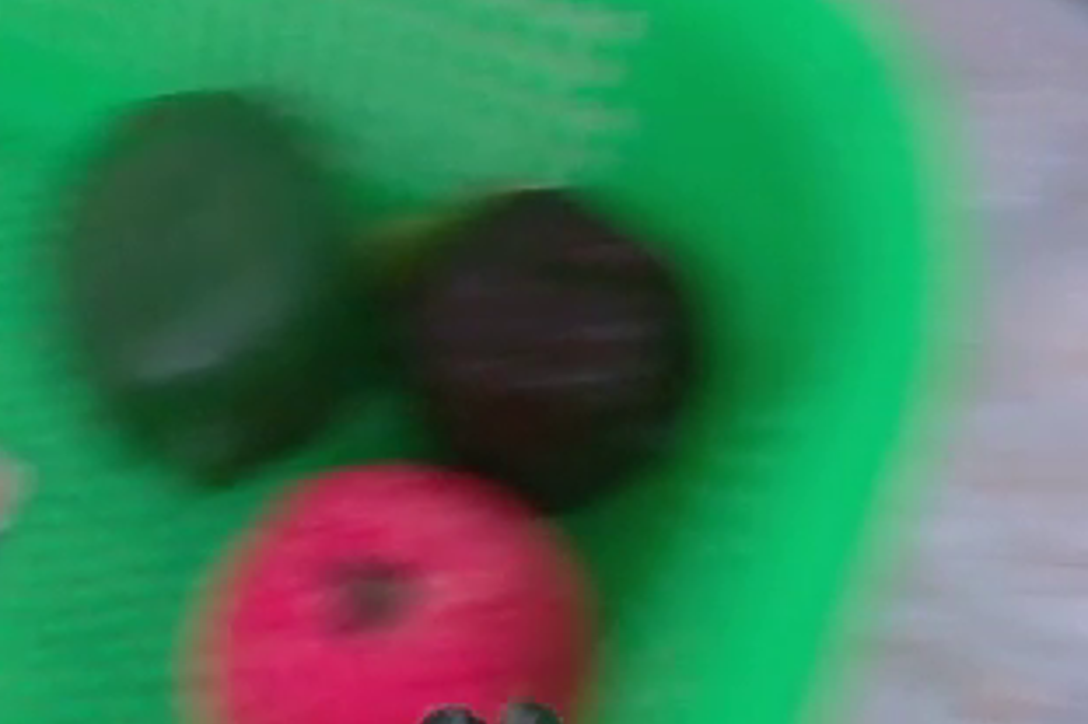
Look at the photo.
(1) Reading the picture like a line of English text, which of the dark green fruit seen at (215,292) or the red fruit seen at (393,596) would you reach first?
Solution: the dark green fruit
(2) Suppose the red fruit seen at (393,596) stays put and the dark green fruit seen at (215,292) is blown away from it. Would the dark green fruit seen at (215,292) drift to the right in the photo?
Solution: no
